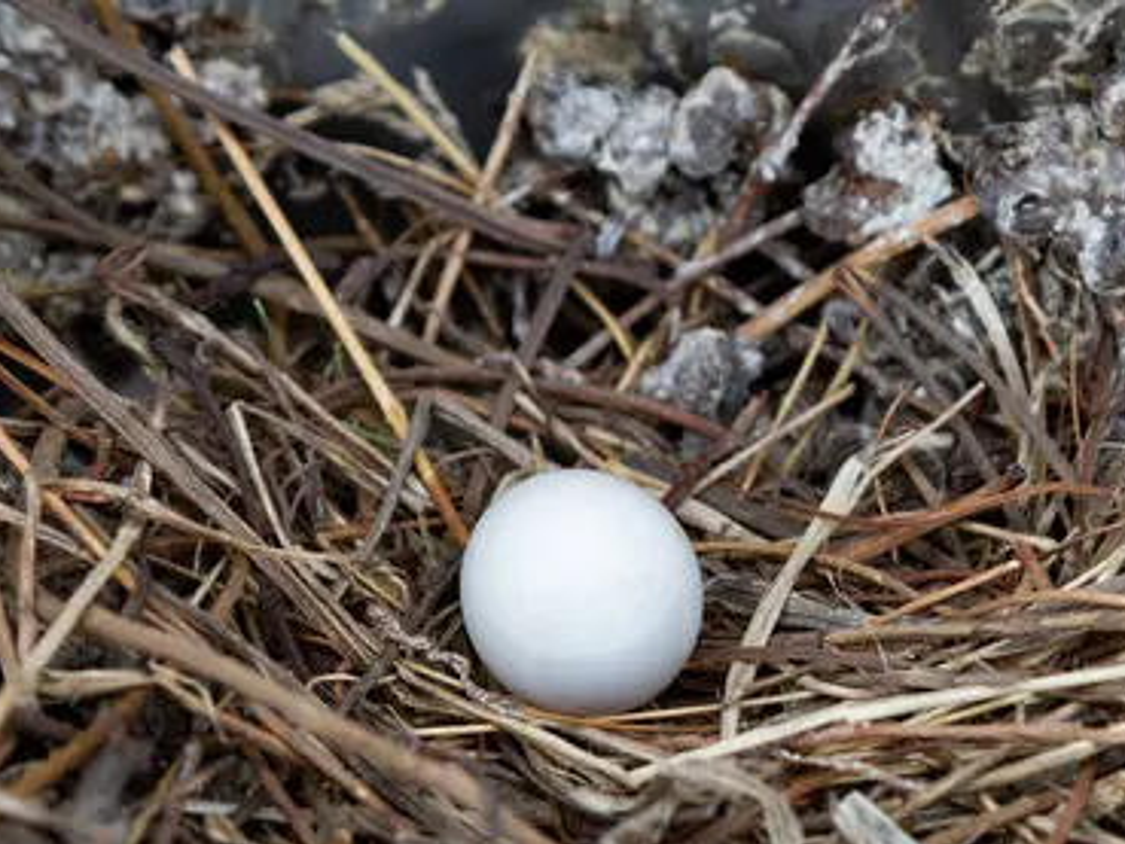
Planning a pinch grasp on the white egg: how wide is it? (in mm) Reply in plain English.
Something like 29 millimetres.

